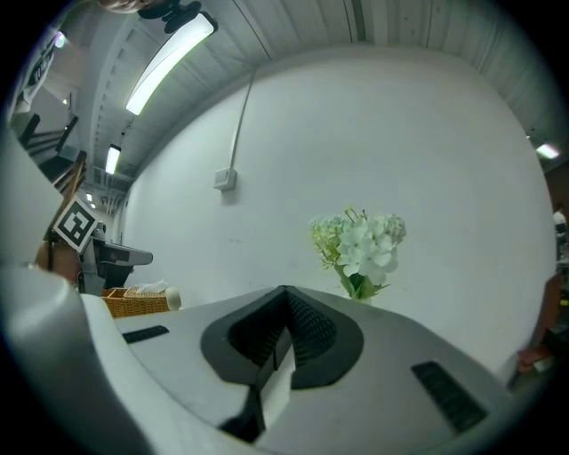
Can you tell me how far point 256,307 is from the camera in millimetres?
79

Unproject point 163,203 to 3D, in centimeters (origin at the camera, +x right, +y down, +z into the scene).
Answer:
(-104.0, -18.5, 90.3)

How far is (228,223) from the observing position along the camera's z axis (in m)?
0.54

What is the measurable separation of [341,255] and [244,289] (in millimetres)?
428

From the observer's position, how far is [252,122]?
1.989ft

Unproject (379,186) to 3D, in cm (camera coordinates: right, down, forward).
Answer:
(27.9, -11.6, 34.8)

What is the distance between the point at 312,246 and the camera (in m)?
0.40

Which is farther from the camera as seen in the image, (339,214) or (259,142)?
(259,142)

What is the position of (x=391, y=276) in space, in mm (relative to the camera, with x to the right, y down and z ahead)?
(289, 142, 299)

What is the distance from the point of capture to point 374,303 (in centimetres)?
30.2

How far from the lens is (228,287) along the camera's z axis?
19.23 inches

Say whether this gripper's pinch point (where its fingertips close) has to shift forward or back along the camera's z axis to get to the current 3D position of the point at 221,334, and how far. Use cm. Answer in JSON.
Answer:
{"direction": "back", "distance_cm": 5.4}

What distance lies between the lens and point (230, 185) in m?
0.54

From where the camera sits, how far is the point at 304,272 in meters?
0.39

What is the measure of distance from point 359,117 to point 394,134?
14.7cm

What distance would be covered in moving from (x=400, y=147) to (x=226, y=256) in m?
0.76

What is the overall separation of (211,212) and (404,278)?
778 mm

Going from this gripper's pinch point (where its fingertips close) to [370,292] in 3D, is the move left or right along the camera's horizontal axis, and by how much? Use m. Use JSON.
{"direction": "right", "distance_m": 0.133}

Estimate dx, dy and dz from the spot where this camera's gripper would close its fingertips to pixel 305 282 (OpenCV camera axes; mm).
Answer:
(66, 120, 279)

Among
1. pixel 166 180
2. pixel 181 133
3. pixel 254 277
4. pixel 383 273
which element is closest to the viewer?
pixel 383 273

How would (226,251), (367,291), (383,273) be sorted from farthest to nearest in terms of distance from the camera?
(226,251) > (367,291) > (383,273)

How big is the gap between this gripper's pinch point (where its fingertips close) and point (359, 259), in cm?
9.4

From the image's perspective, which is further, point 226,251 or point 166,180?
point 166,180

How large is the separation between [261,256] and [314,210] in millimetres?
235

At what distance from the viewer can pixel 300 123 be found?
1.603 ft

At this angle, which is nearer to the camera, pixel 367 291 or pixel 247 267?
pixel 367 291

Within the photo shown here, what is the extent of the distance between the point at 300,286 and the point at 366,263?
0.30 meters
